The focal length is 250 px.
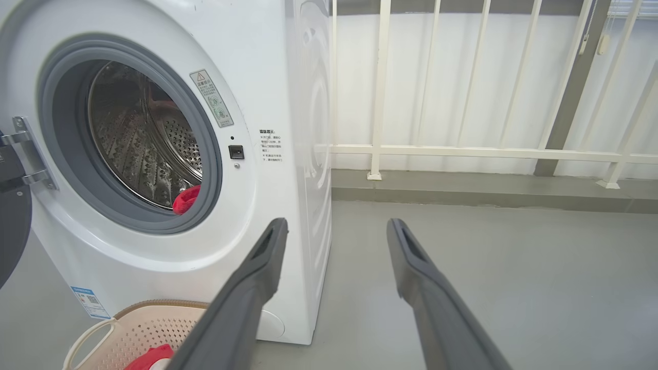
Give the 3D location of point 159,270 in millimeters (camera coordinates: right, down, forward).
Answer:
(-346, 136, 515)

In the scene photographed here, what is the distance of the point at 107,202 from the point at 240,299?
1.928ft

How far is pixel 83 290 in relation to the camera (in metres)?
0.585

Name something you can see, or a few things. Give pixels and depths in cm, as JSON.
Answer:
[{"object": "white railing", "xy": [462, 152], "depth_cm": 124.1}]

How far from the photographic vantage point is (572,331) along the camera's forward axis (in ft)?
1.974

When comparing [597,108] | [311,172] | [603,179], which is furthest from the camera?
[603,179]

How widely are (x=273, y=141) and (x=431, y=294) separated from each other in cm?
32.9

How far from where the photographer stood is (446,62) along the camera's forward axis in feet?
3.758

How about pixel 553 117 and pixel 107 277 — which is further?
pixel 553 117

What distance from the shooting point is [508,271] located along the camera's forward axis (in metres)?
0.805

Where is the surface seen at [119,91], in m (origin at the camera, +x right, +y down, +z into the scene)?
(-0.536, -0.290, 0.633)

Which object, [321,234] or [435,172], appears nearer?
[321,234]

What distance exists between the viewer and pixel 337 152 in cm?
135.0

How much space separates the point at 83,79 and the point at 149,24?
0.728 ft

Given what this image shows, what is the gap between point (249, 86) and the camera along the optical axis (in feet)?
1.088

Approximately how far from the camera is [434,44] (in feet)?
3.680

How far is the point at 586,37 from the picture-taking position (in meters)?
1.018

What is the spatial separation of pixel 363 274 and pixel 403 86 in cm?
93.2
